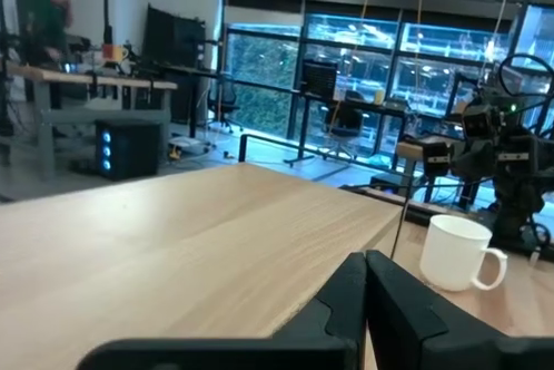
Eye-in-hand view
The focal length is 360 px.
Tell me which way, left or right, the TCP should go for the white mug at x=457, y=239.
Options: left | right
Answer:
right
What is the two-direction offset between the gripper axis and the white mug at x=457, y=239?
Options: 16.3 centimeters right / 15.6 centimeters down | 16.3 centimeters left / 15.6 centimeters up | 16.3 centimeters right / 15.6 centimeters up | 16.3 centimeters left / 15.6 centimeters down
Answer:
16.3 centimeters right / 15.6 centimeters down
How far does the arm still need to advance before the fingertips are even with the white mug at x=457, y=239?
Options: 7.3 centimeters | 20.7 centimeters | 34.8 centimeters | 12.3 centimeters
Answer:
34.8 centimeters
